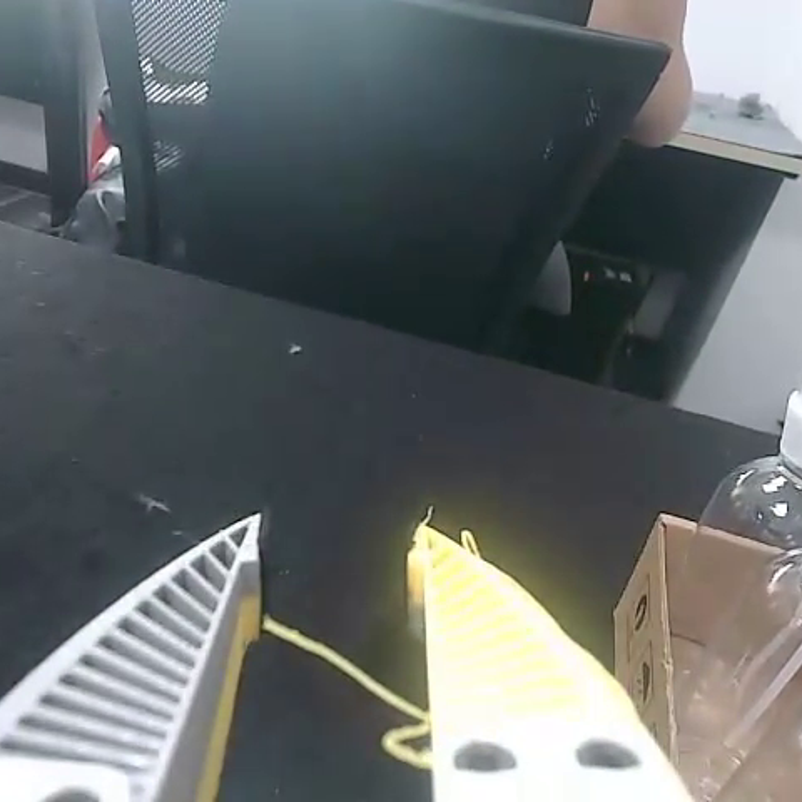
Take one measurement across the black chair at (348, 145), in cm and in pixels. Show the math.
True size ≈ 49.0 cm
Edges: (111, 91), (581, 200)
Apparent size = sqrt((581 - 111)^2 + (200 - 91)^2) = 482 px
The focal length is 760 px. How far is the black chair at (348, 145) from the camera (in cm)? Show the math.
Distance = focal length * true size / apparent size = 760 * 49.0 / 482 = 77.3 cm
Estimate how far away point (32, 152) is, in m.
1.85
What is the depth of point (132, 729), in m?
0.08
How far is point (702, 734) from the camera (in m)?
0.25
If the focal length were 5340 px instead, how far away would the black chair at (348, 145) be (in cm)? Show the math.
Distance = focal length * true size / apparent size = 5340 * 49.0 / 482 = 542.9 cm
